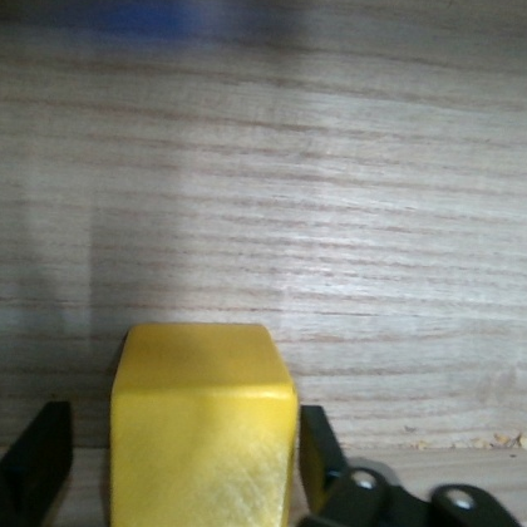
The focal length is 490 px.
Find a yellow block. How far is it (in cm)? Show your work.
Position in the image: (202, 433)
Edge pixels: (111, 435), (294, 435)
Span in pixels = 294 - 111 = 183 px
Actual span ≈ 4.8 cm
Depth = focal length * actual span / span in pixels = 490 * 4.8 / 183 = 12.9 cm
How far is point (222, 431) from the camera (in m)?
0.13
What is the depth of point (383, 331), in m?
0.18
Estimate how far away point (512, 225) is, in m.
0.17
